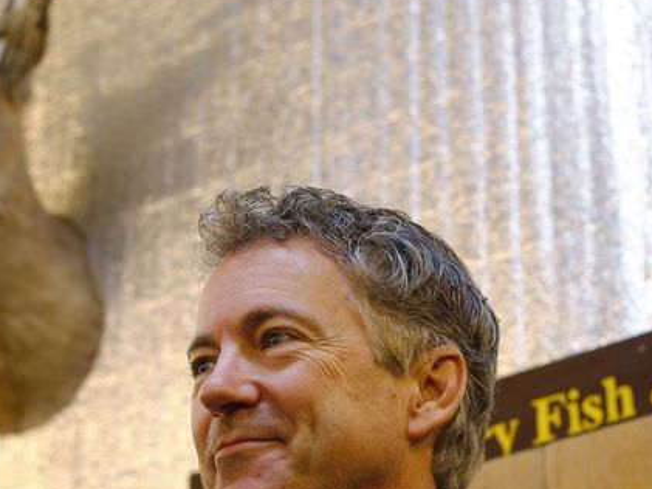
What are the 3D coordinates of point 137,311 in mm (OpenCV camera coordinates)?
(-474, 169, 4502)

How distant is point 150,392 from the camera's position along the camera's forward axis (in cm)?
438

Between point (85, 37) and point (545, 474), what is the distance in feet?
8.51

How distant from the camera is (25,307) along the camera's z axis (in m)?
4.48

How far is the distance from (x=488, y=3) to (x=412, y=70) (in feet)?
0.78

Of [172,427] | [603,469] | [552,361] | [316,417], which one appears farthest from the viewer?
[172,427]

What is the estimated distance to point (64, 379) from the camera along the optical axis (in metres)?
4.54

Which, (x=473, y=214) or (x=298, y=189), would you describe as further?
(x=473, y=214)

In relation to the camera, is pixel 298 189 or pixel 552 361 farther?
pixel 552 361

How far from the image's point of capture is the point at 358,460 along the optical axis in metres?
1.43

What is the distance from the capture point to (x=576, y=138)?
3795 mm

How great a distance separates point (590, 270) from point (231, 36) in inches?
53.6

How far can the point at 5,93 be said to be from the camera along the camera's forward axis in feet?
15.3

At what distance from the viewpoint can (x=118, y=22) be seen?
16.3ft

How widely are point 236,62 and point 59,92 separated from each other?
2.20 ft

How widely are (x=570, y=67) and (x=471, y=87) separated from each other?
265 mm

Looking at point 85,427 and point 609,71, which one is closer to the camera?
point 609,71

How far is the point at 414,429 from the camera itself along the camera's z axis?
149cm

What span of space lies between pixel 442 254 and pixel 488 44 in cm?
254

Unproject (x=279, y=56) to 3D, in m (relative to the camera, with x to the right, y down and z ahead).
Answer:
(-0.12, -0.47, 4.49)

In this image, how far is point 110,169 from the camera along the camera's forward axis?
477 centimetres

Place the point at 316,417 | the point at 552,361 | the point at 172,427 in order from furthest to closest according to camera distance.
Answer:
the point at 172,427, the point at 552,361, the point at 316,417

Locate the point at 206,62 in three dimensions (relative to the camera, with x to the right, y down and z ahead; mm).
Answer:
(-310, -473, 4662)
